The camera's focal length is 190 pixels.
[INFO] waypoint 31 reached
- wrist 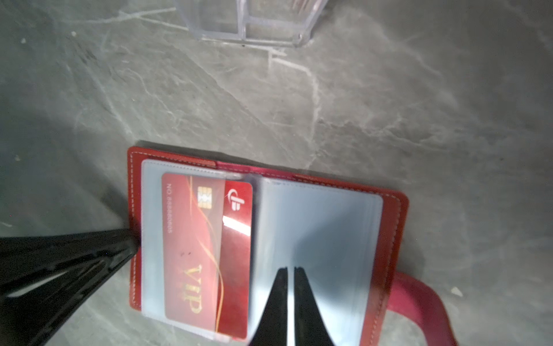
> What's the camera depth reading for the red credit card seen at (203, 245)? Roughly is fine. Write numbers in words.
One hundred twelve millimetres
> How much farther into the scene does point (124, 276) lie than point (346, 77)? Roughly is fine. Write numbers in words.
Thirty-nine millimetres
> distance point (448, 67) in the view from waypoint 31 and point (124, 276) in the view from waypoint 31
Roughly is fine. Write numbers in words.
Two hundred twenty-three millimetres
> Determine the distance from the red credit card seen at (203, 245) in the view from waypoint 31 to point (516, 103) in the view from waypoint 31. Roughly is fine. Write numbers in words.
One hundred sixty-seven millimetres
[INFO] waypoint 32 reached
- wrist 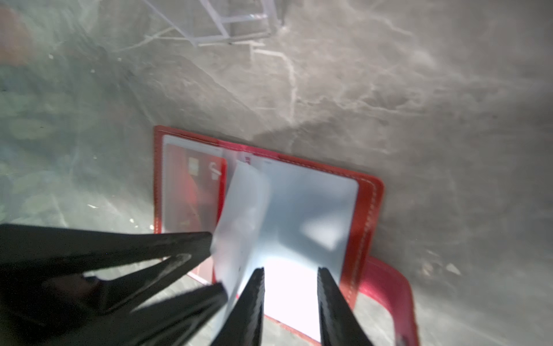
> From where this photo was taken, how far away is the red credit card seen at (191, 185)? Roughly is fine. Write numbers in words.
One hundred forty-three millimetres
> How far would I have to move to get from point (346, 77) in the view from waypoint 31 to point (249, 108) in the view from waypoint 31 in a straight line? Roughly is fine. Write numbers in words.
Fifty-two millimetres
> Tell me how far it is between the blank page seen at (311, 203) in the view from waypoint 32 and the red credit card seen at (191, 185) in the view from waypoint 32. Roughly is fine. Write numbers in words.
Ninety millimetres
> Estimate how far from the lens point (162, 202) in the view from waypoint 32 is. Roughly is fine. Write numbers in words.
One hundred fifty-seven millimetres
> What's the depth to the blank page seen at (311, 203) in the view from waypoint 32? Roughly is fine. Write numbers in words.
One hundred eleven millimetres
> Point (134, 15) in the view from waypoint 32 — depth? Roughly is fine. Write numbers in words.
One hundred forty-four millimetres
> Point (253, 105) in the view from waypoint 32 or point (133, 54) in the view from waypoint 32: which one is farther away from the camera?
Point (133, 54) in the view from waypoint 32
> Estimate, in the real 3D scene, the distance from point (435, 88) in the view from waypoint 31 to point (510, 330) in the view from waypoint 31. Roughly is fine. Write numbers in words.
One hundred twenty-one millimetres
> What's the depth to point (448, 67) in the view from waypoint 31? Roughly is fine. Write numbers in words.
Eighty-nine millimetres
